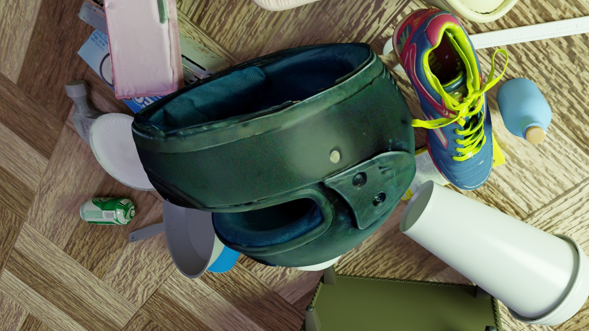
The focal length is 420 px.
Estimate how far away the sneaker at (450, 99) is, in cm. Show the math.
Edge pixels: (450, 12), (450, 183)
Actual size across the line of sight ≈ 19.3 cm
Apparent size = 183 − 12 = 171 px
Depth = focal length × actual size ÷ apparent size = 420 × 19.3 ÷ 171 = 47.4 cm
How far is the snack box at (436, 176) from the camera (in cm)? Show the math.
Edge pixels: (401, 197), (505, 158)
Actual size across the line of sight ≈ 15.6 cm
Apparent size = √((505 − 401)² + (197 − 158)²) = 111 px
Depth = focal length × actual size ÷ apparent size = 420 × 15.6 ÷ 111 = 59.0 cm
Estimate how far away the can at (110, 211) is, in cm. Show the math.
Edge pixels: (79, 210), (135, 211)
Actual size across the line of sight ≈ 10.9 cm
Apparent size = √((135 − 79)² + (211 − 210)²) = 56 px
Depth = focal length × actual size ÷ apparent size = 420 × 10.9 ÷ 56 = 81.8 cm
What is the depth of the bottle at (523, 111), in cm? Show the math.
Edge pixels: (528, 79), (529, 142)
Actual size across the line of sight ≈ 7.2 cm
Apparent size = √((529 − 528)² + (142 − 79)²) = 63 px
Depth = focal length × actual size ÷ apparent size = 420 × 7.2 ÷ 63 = 48.0 cm
